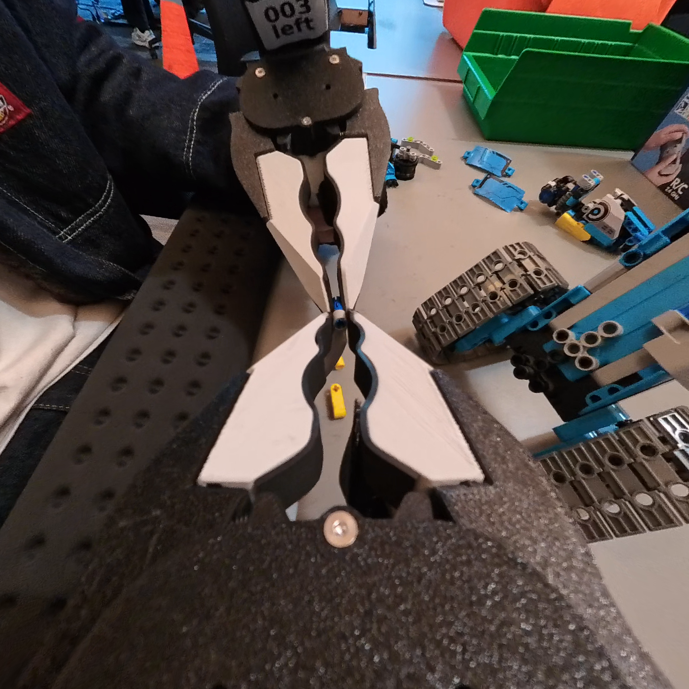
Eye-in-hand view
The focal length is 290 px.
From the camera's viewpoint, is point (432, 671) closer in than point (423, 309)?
yes
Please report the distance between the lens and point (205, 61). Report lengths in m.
2.395 m
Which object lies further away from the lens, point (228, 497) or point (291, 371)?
point (291, 371)
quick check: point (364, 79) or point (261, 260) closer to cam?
point (261, 260)
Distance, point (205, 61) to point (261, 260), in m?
3.303 m
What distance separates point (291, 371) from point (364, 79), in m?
0.678 m
